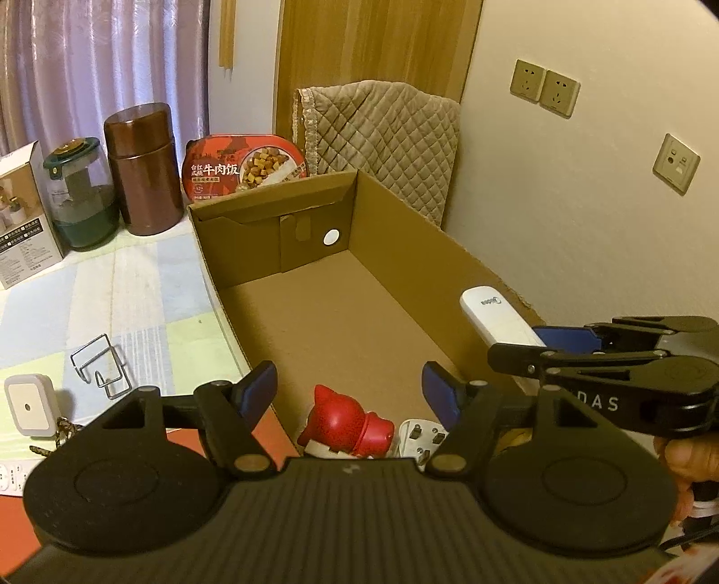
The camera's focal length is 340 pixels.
the spot at pixel (419, 69) z-depth ... 64 cm
camera depth of the spot at pixel (479, 28) ... 61 cm
the spot at pixel (425, 288) camera distance ... 37 cm
farther of the spot at pixel (599, 113) and the spot at pixel (202, 305) ... the spot at pixel (599, 113)
camera depth of the spot at pixel (296, 201) ... 37 cm
est. distance the spot at pixel (296, 201) to the spot at pixel (599, 113) ... 62 cm
